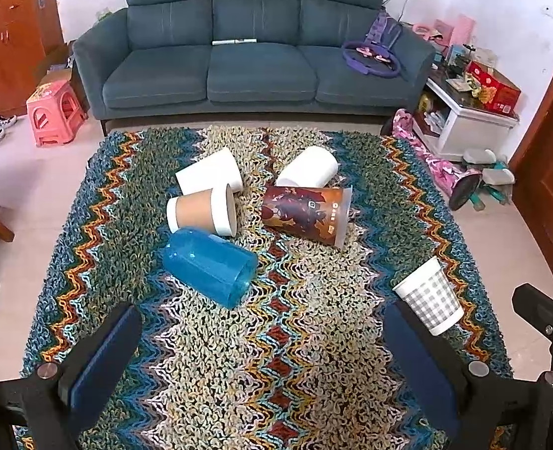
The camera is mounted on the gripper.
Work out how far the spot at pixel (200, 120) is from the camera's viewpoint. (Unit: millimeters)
The depth is 1595 millimeters.
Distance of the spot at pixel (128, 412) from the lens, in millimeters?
The spot at pixel (128, 412) sits about 256 millimeters away.
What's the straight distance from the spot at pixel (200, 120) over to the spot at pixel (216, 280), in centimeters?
Best guess: 147.1 centimeters.
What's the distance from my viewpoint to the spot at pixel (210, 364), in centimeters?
30.7 centimeters.
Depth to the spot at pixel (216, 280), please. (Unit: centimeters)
Roughly 32.0 centimeters from the viewpoint.
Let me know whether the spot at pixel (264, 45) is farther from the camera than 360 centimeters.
No.
